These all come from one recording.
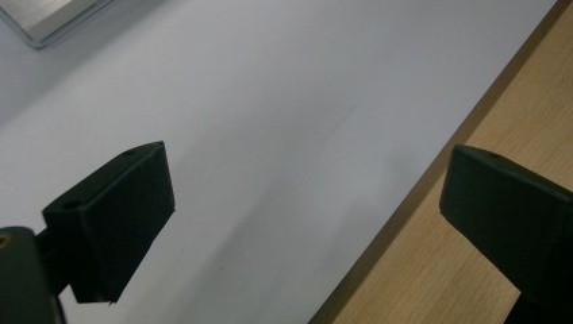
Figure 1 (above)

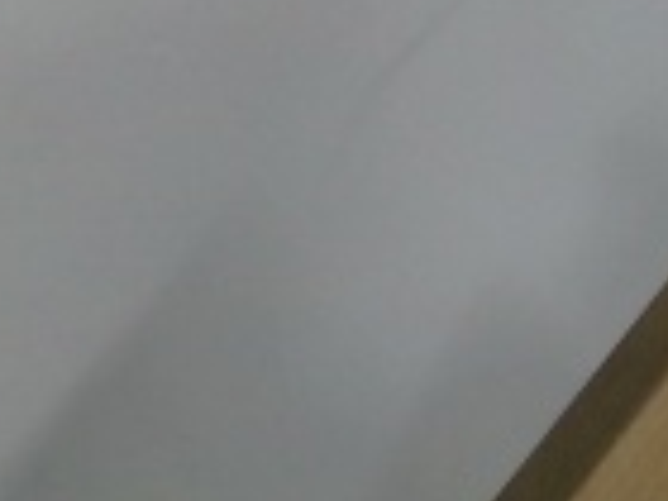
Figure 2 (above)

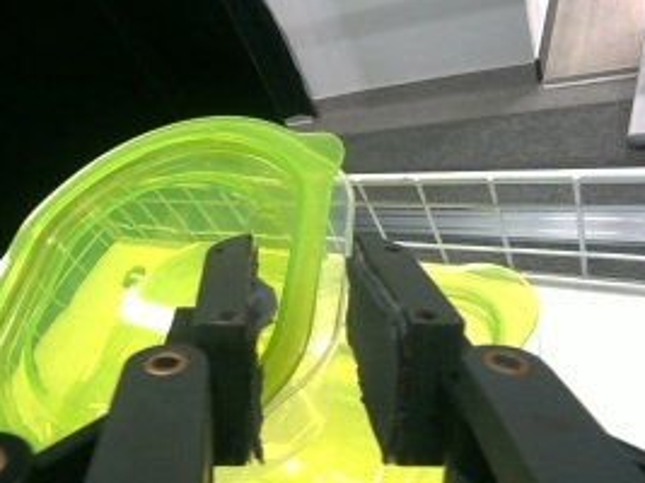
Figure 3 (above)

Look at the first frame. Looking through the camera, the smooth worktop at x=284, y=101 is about 6.1 inches away.
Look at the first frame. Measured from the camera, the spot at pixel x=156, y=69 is 7.1 inches away.
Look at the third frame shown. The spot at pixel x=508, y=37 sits 66.8 inches from the camera.
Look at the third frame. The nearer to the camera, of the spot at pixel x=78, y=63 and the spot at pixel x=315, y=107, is the spot at pixel x=78, y=63.
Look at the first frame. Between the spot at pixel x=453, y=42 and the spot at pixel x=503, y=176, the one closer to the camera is the spot at pixel x=503, y=176.
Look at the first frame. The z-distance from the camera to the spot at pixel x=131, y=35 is 7.9 inches.
